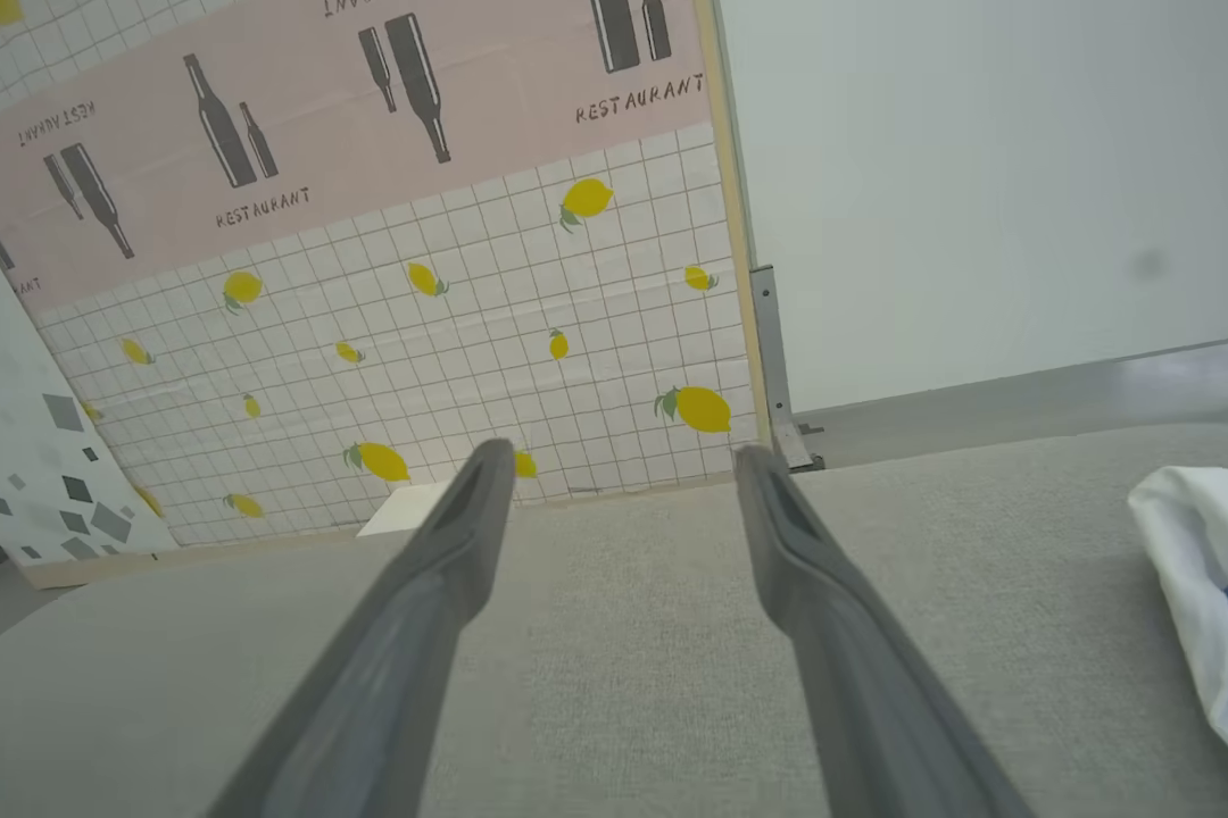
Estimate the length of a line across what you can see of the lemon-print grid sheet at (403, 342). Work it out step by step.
True size ≈ 44.8 cm
Opposite edges: (370, 213), (438, 479)
Size in pixels = sqrt((438 - 370)^2 + (479 - 213)^2) = 275 px
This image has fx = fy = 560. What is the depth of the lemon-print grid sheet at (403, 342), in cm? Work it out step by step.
Depth = focal length * true size / size in pixels = 560 * 44.8 / 275 = 91.2 cm
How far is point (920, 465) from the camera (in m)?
0.377
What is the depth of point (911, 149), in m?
0.830
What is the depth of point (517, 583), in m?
0.347
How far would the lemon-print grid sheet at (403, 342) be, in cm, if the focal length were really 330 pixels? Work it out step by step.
Depth = focal length * true size / size in pixels = 330 * 44.8 / 275 = 53.8 cm
